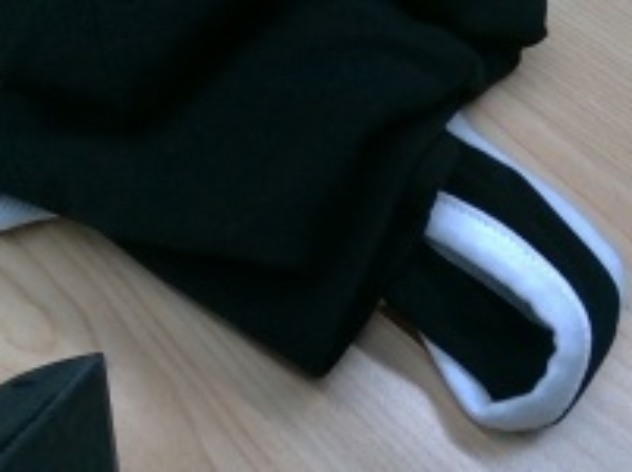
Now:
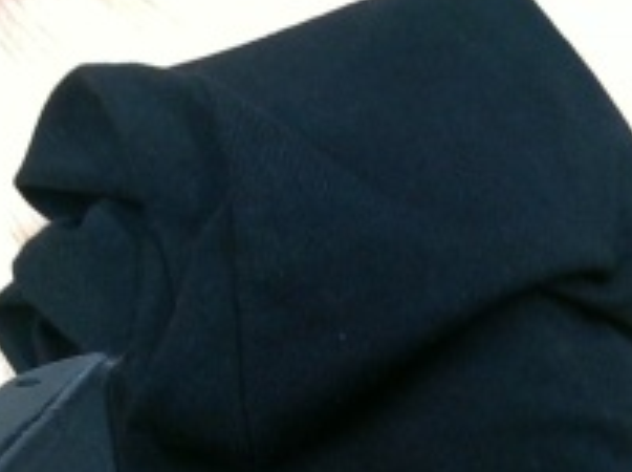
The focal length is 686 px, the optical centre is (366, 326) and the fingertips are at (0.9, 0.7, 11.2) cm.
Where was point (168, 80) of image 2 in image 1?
out of view
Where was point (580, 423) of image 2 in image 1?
[382, 41]
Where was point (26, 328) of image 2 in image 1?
out of view
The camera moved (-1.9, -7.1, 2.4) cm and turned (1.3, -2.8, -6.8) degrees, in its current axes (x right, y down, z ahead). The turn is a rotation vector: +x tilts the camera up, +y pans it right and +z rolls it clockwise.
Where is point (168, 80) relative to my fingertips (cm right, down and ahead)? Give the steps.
Same point in image 1: out of view, so can't triangulate
Depth by eye ≈ 13.9 cm
Right of the camera = (x - centre x) * depth / focal length = (168 - 366) * 13.9 / 686 = -4.0 cm
Down from the camera = (y - centre y) * depth / focal length = (80 - 326) * 13.9 / 686 = -5.0 cm
From the fingertips = (right, down, depth) - fingertips = (-4.0, -5.0, 13.9) - (0.9, 0.7, 11.2) = (-4.9, -5.7, 2.7) cm
Between the fingers? no
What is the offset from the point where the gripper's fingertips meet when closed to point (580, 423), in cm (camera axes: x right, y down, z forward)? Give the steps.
Same point in image 1: (382, 41)
Lens distortion: small
Without the rotation = (382, 41) rotated by (-1.3, 2.8, 6.8) degrees = (448, 64)
Disparity in y = 64 - 423 = -359 px
Pixels from centre = 64 - 326 = -262 px
Depth = (focal length * move down - pixels from centre * move ahead) / disparity = (686 * (-7.1) - (-262) * 2.4) / (-359) = (-4870.6 - (-628.8)) / (-359) = -4241.8 / (-359) = 11.8 cm
Right of the camera = (x - centre x) * depth / focal length = (580 - 366) * 11.8 / 686 = 3.7 cm
Down from the camera = (y - centre y) * depth / focal length = (423 - 326) * 11.8 / 686 = 1.7 cm
From the fingertips = (right, down, depth) - fingertips = (3.7, 1.7, 11.8) - (0.9, 0.7, 11.2) = (2.8, 1.0, 0.6) cm
Between the fingers? maybe
